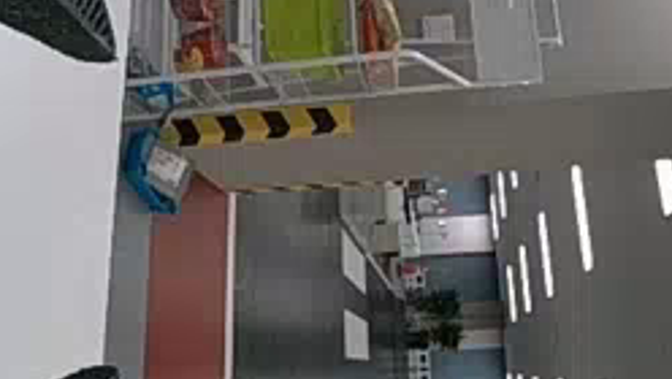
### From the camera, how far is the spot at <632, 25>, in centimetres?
221.0cm

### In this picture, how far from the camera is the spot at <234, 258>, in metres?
3.455m

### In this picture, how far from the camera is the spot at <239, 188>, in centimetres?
307.9cm

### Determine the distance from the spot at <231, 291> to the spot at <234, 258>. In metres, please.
0.209m

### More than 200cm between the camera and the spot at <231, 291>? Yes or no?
yes

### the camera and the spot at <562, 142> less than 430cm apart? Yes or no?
yes

